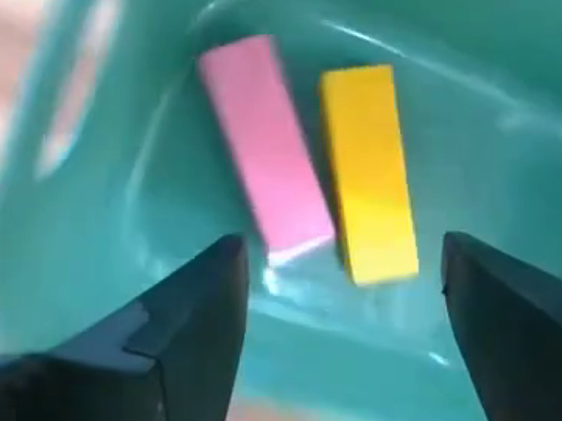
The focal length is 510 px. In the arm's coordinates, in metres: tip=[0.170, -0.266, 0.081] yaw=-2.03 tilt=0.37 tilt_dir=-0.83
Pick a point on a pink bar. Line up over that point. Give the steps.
Pink bar: at (240, 66)
Spot straight below the gripper: (310, 220)
Offset right in the picture ~ -0.023 m
Offset up in the picture ~ 0.050 m
Picture right, in the arm's axes = (cos(yaw), sin(yaw)) = (cos(-2.03), sin(-2.03)) = (-0.443, -0.896)
Picture up, in the arm's axes = (-sin(yaw), cos(yaw)) = (0.896, -0.443)
Move = offset right * picture right + offset up * picture up = -0.023 * (-0.443, -0.896) + 0.050 * (0.896, -0.443) = (0.055, -0.002) m
Goal = tip + move = (0.170, -0.266) + (0.055, -0.002) = (0.225, -0.268) m
Length of the move = sqrt(0.055**2 + (-0.002)**2) = 0.055 m
Lined up before moving (within 0.02 m)? 0.055 >= 0.02, so no
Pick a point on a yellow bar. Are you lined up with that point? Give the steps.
Yellow bar: at (358, 88)
Spot straight below the gripper: (310, 220)
Offset right in the picture ~ 0.016 m
Offset up in the picture ~ 0.045 m
Picture right, in the arm's axes = (cos(yaw), sin(yaw)) = (cos(-2.03), sin(-2.03)) = (-0.443, -0.896)
Picture up, in the arm's axes = (-sin(yaw), cos(yaw)) = (0.896, -0.443)
Move = offset right * picture right + offset up * picture up = 0.016 * (-0.443, -0.896) + 0.045 * (0.896, -0.443) = (0.033, -0.034) m
Goal = tip + move = (0.170, -0.266) + (0.033, -0.034) = (0.203, -0.300) m
Length of the move = sqrt(0.033**2 + (-0.034)**2) = 0.047 m
Lined up (within 0.02 m)? 0.047 >= 0.02, so no
